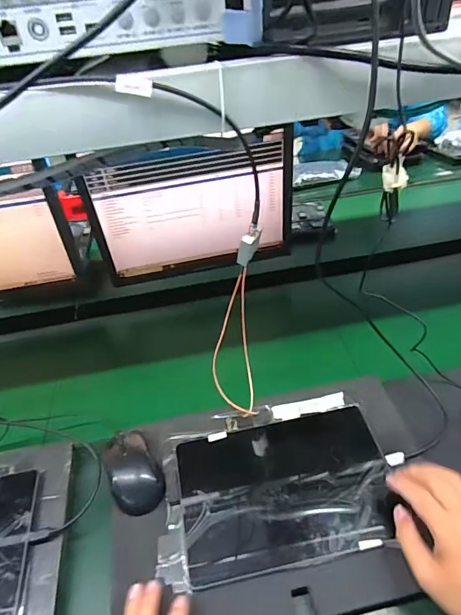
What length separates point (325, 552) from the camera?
43.8 centimetres

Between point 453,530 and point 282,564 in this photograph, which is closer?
point 453,530

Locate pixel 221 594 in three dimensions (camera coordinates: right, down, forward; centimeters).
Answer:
(-0.9, 29.6, 41.9)

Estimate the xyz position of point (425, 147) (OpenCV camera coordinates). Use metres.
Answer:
(0.573, -0.469, 1.195)

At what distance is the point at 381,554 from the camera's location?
42.6 centimetres

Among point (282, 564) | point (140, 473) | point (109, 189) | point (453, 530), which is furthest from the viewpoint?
point (109, 189)

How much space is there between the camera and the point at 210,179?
2.327 ft

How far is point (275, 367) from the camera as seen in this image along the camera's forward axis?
2.603 feet

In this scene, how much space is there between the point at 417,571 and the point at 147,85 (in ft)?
1.602

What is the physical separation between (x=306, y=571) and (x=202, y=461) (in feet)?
1.111

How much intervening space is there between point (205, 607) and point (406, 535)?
21.4cm

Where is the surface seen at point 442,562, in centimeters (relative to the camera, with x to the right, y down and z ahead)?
(19.5, 23.4, 37.2)

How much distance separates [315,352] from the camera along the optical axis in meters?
0.758

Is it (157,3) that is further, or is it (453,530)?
(453,530)

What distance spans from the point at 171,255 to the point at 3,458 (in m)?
0.436

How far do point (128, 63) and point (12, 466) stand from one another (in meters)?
0.502

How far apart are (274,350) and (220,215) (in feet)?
0.910

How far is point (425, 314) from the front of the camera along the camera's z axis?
701mm

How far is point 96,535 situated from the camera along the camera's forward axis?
49.2 cm

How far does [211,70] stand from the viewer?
12.70 inches

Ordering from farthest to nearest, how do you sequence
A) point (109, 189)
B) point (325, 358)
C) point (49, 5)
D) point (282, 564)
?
point (325, 358), point (109, 189), point (282, 564), point (49, 5)

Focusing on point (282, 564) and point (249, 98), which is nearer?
point (249, 98)

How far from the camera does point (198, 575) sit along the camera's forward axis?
433 millimetres
